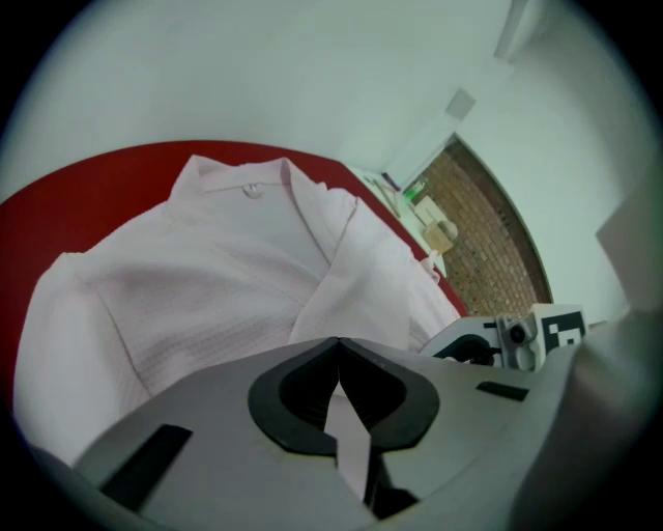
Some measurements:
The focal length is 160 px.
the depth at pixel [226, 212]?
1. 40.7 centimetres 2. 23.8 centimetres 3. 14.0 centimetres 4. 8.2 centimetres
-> 3.
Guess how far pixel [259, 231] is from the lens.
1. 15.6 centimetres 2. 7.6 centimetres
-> 1.
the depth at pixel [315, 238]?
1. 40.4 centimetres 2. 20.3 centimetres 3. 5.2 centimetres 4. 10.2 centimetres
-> 2.
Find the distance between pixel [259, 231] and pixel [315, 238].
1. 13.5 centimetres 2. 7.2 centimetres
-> 2.
